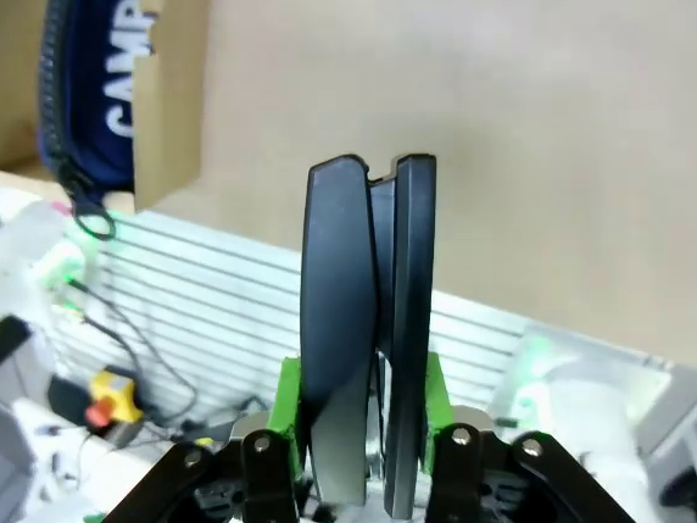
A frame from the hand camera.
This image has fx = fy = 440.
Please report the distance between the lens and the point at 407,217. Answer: 10.8 centimetres.
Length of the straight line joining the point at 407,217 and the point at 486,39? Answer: 21.4 centimetres.
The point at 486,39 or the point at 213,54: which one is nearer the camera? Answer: The point at 486,39.
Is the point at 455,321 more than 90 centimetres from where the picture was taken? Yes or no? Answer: No.
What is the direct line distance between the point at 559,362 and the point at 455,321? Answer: 14.7 centimetres.
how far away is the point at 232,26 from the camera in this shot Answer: 28.3 centimetres.
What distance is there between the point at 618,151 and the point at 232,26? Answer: 28.9 centimetres.
